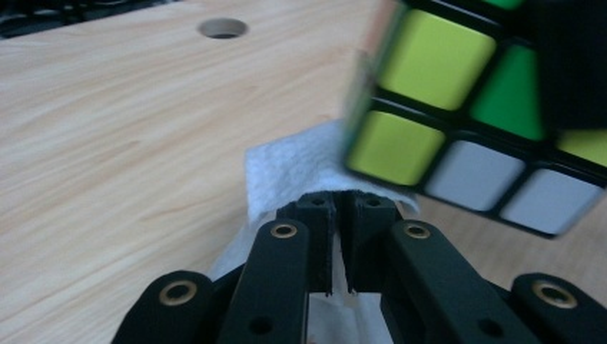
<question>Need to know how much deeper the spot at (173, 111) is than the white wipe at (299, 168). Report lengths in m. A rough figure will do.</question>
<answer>Around 0.11 m</answer>
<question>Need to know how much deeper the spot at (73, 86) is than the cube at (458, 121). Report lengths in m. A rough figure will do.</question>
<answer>Around 0.18 m</answer>
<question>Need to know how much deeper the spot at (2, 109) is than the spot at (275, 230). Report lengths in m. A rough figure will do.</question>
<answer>Around 0.12 m</answer>
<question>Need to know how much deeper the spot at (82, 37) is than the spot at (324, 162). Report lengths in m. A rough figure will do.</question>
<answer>Around 0.18 m</answer>
